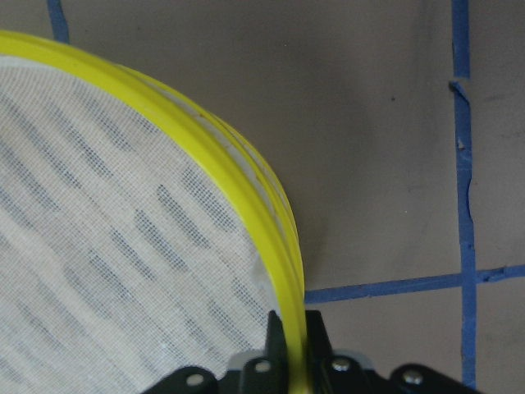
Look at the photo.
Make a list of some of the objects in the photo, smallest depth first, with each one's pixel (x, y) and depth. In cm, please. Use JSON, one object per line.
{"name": "blue tape", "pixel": [458, 14], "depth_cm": 22.8}
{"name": "blue tape", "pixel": [60, 29], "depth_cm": 23.3}
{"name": "blue tape", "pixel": [462, 108], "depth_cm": 23.9}
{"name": "blue tape", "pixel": [498, 274], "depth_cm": 26.2}

